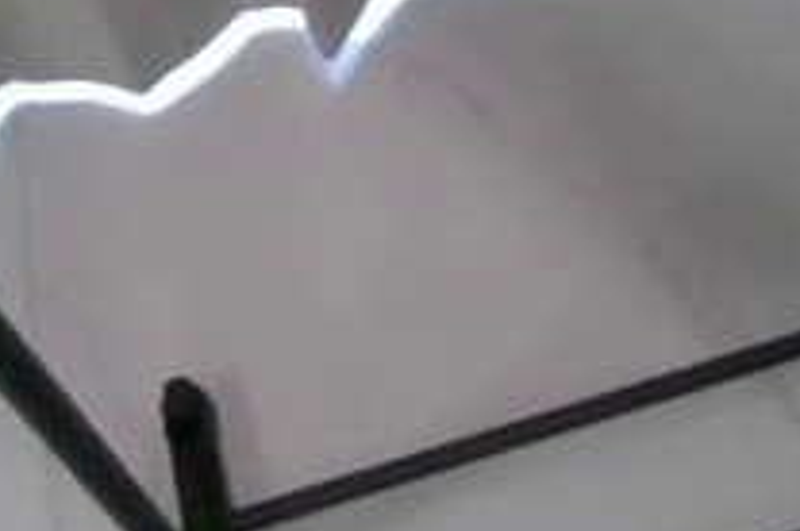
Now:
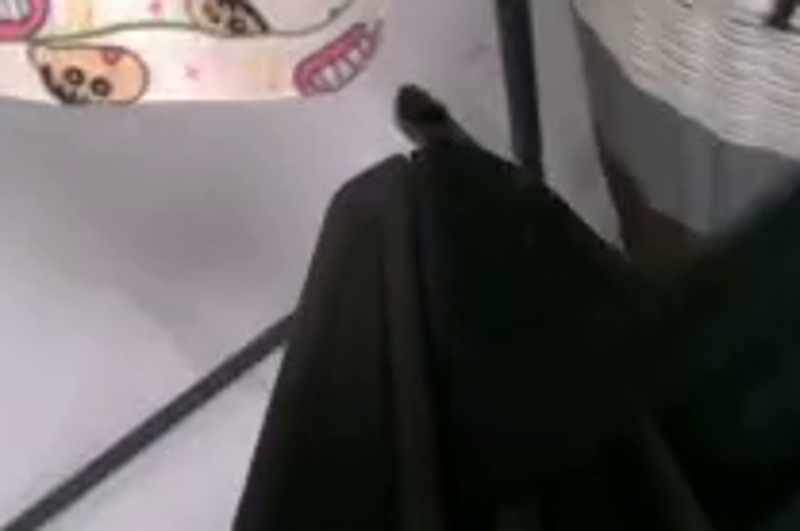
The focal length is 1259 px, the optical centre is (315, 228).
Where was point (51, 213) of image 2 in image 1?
[566, 133]
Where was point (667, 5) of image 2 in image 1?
out of view
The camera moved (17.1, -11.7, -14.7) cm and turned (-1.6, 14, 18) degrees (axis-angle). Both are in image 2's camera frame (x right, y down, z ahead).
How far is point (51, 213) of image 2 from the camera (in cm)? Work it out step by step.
Match in image 1: (566, 133)
Lens distortion: small
Without the rotation = (566, 133) rotated by (1.6, -14, -18) degrees = (214, 75)
Parallax in x = 214 − 51 = 163 px
Pixels from centre = 214 − 315 = -101 px
Depth = (focal length × move right − pixels from centre × move ahead) ÷ parallax = (1259 × 17.1 − (-101) × (-14.7)) ÷ 163 = (21528.9 − 1484.7) ÷ 163 = 20044.2 ÷ 163 = 123.0 cm
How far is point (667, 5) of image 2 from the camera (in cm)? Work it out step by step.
Match in image 1: out of view, so can't triangulate
Estimated depth ≈ 72.2 cm
